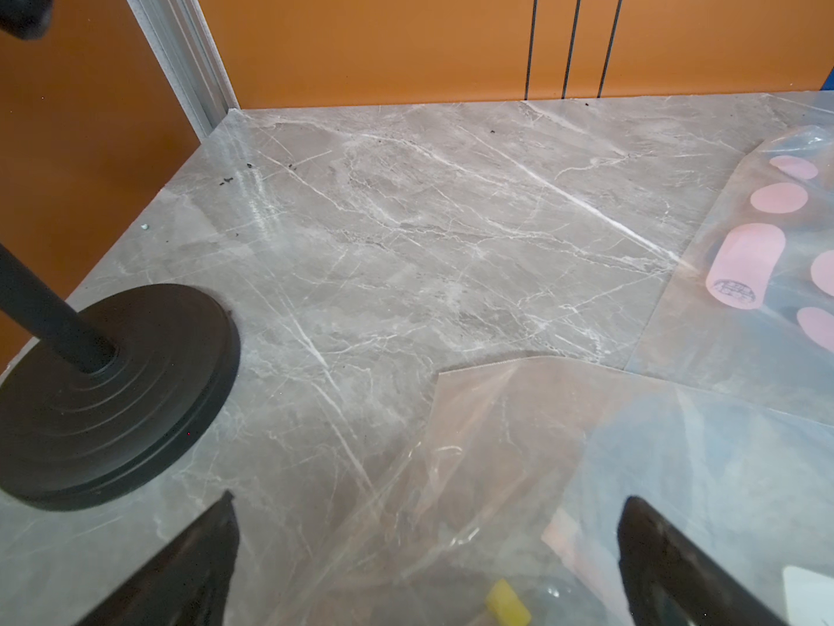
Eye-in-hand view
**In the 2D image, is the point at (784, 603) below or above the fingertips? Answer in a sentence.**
The point at (784, 603) appears below the fingertips in the 2D image.

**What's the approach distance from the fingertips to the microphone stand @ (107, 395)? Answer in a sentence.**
The microphone stand @ (107, 395) is 8.2 cm ahead.

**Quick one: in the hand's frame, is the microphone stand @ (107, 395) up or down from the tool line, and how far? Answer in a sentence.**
It's 3.4 cm down in the gripper's frame.

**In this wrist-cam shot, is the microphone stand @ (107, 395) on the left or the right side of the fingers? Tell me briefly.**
Easy: left.

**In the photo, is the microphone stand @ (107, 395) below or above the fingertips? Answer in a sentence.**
The microphone stand @ (107, 395) appears above the fingertips in the photo.

